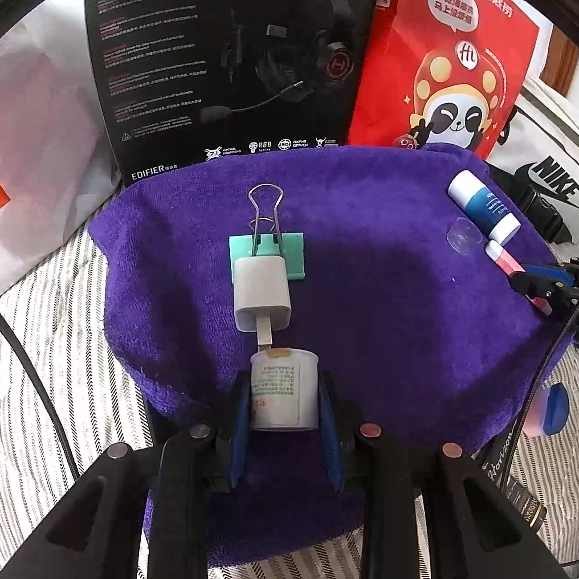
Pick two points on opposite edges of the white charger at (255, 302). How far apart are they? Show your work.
Real size ≈ 2.5 cm
Opposite edges: (234, 304), (290, 301)
Size in the image = √((290 − 234)² + (304 − 301)²) = 56 px
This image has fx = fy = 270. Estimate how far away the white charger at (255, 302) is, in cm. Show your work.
Depth = focal length × real size / size in the image = 270 × 2.5 / 56 = 12.1 cm
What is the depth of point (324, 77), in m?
0.159
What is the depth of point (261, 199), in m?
0.178
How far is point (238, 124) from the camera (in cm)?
18.0
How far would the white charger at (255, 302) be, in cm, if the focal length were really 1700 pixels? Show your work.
Depth = focal length × real size / size in the image = 1700 × 2.5 / 56 = 75.9 cm
